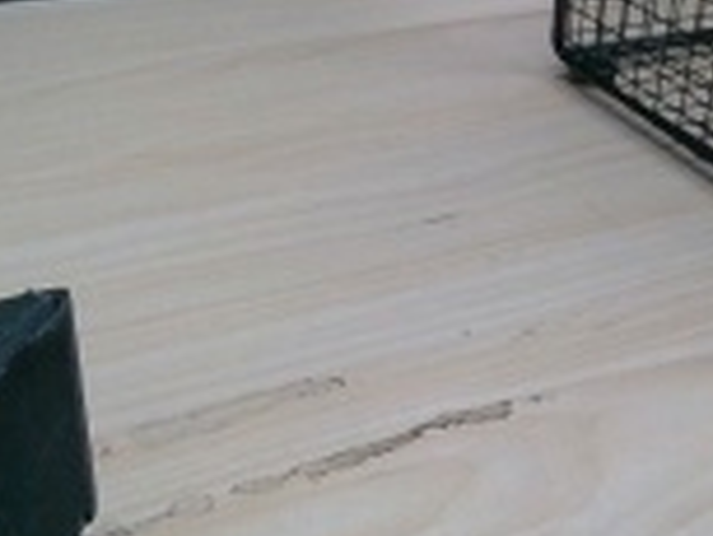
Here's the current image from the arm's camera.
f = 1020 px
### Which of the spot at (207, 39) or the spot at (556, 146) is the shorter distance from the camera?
the spot at (556, 146)

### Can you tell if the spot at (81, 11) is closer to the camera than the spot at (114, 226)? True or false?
false

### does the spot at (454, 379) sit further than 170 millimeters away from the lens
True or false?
true

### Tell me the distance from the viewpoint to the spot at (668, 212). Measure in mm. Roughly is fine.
approx. 299 millimeters

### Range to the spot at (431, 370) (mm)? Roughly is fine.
approx. 239 millimeters

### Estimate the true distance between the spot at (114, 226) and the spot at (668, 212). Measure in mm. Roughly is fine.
approx. 164 millimeters

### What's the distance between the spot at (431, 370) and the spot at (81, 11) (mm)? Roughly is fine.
approx. 312 millimeters

